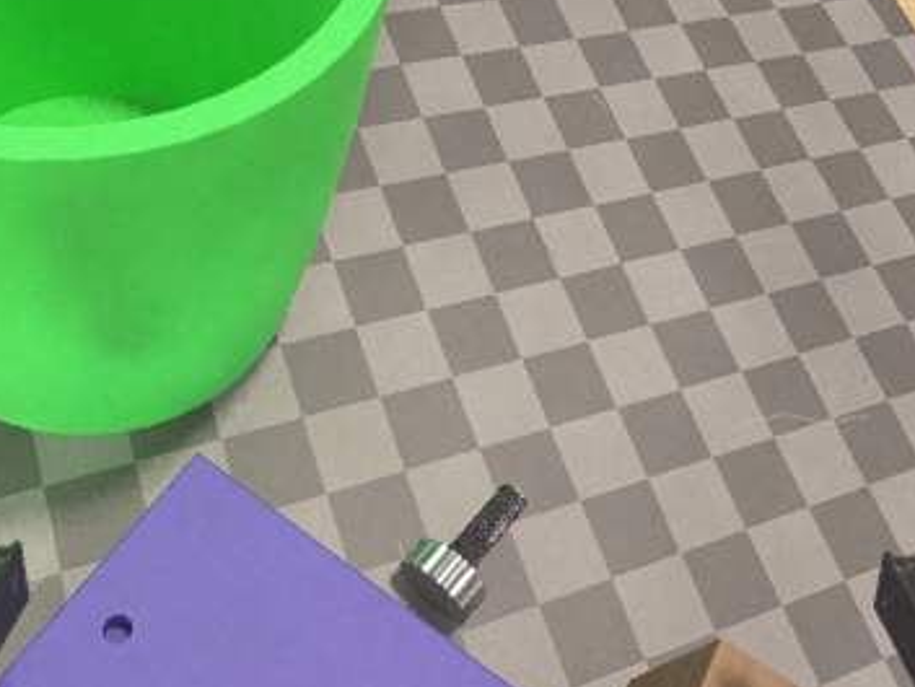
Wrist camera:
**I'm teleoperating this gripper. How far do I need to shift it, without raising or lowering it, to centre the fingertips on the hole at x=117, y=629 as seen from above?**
1.6 in

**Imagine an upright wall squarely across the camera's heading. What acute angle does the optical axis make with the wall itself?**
28°

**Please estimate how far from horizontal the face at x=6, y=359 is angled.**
86°

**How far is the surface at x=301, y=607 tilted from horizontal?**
0°

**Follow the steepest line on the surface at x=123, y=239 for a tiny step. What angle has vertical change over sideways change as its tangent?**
89°

